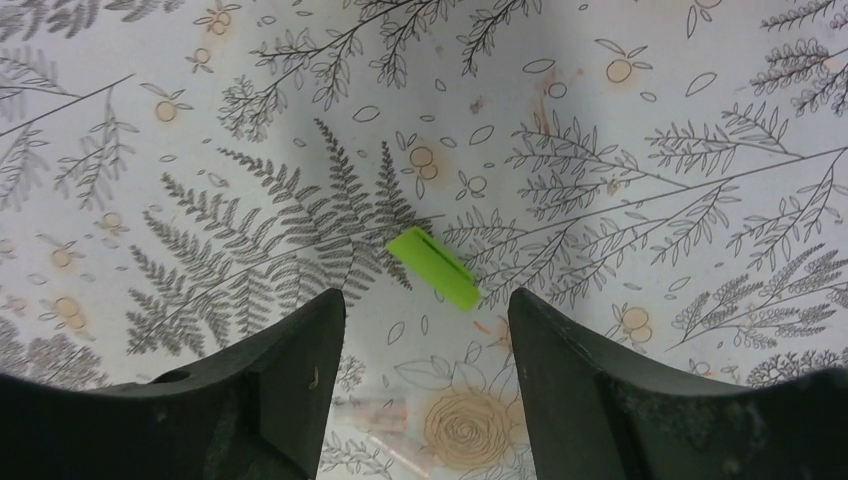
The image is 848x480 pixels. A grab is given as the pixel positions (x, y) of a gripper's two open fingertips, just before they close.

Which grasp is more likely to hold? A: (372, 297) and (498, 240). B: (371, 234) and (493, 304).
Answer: B

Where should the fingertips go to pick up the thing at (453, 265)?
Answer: [[365, 213], [507, 313]]

